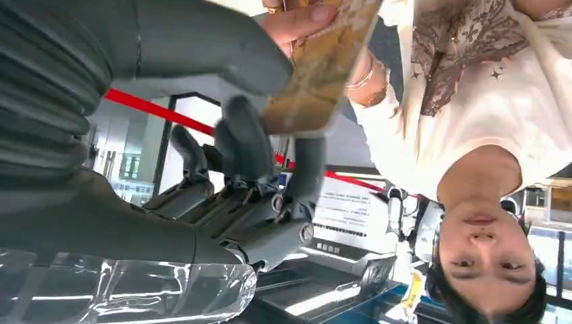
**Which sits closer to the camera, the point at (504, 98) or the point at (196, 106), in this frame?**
The closer one is the point at (504, 98).

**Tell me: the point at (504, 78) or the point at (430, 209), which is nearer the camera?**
The point at (504, 78) is the nearer one.

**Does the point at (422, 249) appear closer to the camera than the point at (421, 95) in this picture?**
no

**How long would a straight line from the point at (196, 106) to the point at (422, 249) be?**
I get 2.92 meters.

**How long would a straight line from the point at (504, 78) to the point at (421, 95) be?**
About 0.16 meters apart.

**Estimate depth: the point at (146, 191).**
Estimated at 3.66 meters.

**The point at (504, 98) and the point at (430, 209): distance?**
Estimated: 1.27 meters.

